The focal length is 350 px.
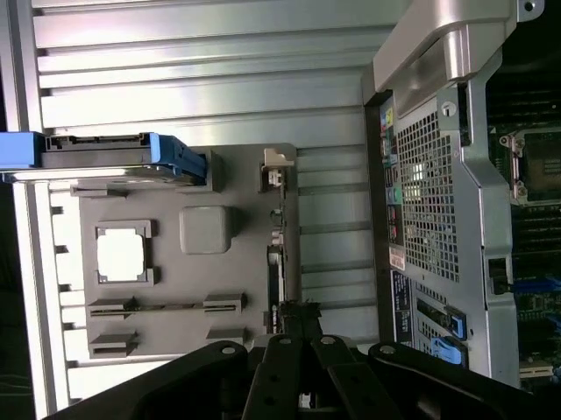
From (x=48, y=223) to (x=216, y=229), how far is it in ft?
0.810

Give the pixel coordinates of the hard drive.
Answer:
(113, 152)

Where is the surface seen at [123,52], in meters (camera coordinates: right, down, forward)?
(-0.160, -0.165, 0.348)

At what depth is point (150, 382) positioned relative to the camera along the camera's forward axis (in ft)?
0.278

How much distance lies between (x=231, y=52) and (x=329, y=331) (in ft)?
0.988

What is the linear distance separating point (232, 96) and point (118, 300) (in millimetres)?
232

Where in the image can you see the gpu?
(273, 270)

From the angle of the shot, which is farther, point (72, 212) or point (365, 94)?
point (72, 212)

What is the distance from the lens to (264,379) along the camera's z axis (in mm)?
84

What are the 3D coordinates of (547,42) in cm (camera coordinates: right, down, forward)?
(21.0, -13.5, 26.9)

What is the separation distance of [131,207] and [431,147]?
278 mm

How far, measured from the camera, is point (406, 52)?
0.748ft

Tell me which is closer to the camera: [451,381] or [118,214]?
[451,381]

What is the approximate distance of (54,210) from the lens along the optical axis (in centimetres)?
35.4

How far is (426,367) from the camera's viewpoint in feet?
0.307

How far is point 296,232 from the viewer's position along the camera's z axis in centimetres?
34.7

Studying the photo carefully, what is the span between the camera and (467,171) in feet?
0.638

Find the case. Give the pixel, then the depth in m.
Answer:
(430, 192), 0.241 m

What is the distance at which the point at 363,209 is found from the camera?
0.350 m

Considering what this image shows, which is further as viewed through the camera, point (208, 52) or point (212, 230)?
point (208, 52)

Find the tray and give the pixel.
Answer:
[237, 175]
